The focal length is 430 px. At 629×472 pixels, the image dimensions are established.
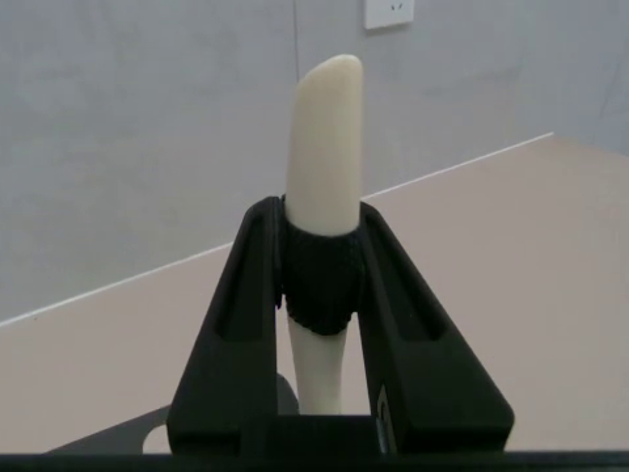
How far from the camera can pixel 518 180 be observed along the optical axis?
2.137ft

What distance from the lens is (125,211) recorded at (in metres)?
0.454

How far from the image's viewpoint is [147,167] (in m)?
0.439

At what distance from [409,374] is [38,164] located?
1.414 feet

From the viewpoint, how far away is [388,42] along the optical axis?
1.701 feet

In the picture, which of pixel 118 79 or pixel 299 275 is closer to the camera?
pixel 299 275

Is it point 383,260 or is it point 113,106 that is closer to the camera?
point 383,260

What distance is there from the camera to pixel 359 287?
0.094 m

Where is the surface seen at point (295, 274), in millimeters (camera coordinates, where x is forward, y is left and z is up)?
(94, 4, -8)

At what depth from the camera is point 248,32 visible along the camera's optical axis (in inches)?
16.70

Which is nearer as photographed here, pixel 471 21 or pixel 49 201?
pixel 49 201

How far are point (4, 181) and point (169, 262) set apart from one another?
194 mm

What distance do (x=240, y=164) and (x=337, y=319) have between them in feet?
1.369

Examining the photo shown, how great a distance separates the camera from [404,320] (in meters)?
0.081

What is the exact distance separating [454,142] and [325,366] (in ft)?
1.988

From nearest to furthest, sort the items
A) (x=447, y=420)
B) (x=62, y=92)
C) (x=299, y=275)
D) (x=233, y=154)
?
(x=447, y=420), (x=299, y=275), (x=62, y=92), (x=233, y=154)

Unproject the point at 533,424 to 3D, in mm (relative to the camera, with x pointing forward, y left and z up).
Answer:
(369, -182, -157)

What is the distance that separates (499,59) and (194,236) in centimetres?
48.4

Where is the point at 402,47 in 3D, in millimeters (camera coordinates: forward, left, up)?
(533, -106, 228)

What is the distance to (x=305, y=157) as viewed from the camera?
0.087 metres

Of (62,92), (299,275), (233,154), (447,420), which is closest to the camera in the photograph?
(447,420)

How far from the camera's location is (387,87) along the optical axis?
558 mm

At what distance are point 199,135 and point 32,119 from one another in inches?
6.08
